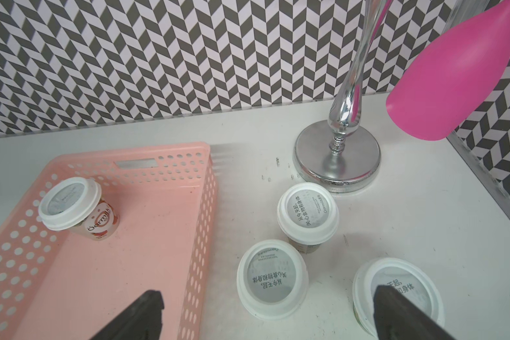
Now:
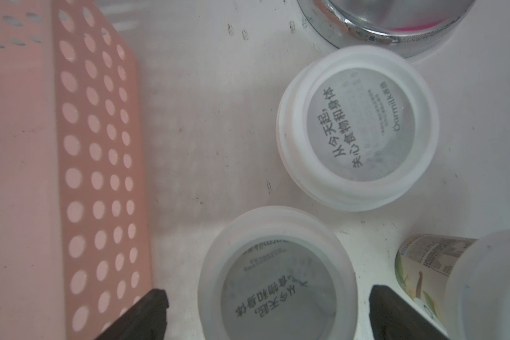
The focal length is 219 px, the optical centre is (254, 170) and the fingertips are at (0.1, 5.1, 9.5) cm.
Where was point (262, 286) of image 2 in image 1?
[265, 273]
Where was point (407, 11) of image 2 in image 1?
[353, 172]
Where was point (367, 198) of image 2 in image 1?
[311, 236]
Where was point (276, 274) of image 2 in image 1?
[272, 269]
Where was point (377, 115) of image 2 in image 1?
[316, 206]
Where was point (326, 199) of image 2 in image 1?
[295, 238]
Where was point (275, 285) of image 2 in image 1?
[271, 275]
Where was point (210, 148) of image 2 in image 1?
[246, 229]
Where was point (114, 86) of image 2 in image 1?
[210, 195]
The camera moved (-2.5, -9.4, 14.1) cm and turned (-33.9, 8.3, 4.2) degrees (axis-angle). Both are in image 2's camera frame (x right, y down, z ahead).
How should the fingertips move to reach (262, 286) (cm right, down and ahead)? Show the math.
Same point in image 1: (265, 273)
Lens distortion: small
Without the rotation = (265, 273) rotated by (33.9, -8.3, -4.2) degrees = (235, 137)
Shift in y = 137 − 286 = -149 px
Pixels from centre = 137 − 170 = -33 px
Depth = (focal length × move down − pixels from centre × move ahead) ÷ shift = (219 × (-9.4) − (-33) × 14.1) ÷ (-149) = (-2058.6 − (-465.3)) ÷ (-149) = -1593.3 ÷ (-149) = 10.7 cm
Right of the camera ≈ 0.4 cm
Down from the camera ≈ 5.3 cm
Offset = (right, down, depth) − fingertips = (0.4, 5.3, 10.7) − (0.1, 5.1, 9.5) = (0.3, 0.2, 1.2) cm
Would the fingertips close on that exact spot? maybe
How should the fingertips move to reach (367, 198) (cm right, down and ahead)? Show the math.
Same point in image 1: (311, 236)
Lens distortion: small, but non-square pixels can throw off triangulation
Estimated depth ≈ 10.0 cm
Right of the camera = (x − centre x) × depth ÷ focal length = (367 − 254) × 10.0 ÷ 219 = 5.2 cm
Down from the camera = (y − centre y) × depth ÷ focal length = (198 − 170) × 10.0 ÷ 219 = 1.3 cm
Offset = (right, down, depth) − fingertips = (5.2, 1.3, 10.0) − (0.1, 5.1, 9.5) = (5.1, -3.8, 0.5) cm
Would the fingertips close on that exact spot? no
